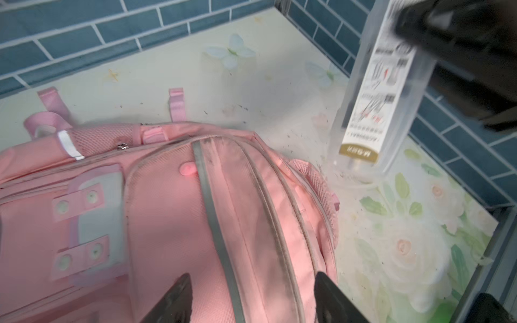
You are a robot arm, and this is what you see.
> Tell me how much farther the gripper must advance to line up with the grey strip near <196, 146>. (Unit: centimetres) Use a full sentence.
Only counting the approach direction, the grey strip near <196, 146> is forward of the fingertip plane by 13.7 cm.
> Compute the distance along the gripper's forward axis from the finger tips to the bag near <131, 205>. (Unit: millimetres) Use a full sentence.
Along the tool axis, the bag near <131, 205> sits beyond the tool tip by 105 mm.
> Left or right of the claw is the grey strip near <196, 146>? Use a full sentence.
To center on the grey strip near <196, 146>, the arm must translate left.
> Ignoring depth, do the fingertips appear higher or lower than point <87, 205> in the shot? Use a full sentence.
In the shot, the fingertips appear lower than point <87, 205>.
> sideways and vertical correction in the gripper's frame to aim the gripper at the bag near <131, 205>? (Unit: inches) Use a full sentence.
In gripper coordinates, pointing the fingers straight at the bag near <131, 205> calls for a shift of 5.2 in left and 1.2 in down.
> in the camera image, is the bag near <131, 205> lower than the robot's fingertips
No.
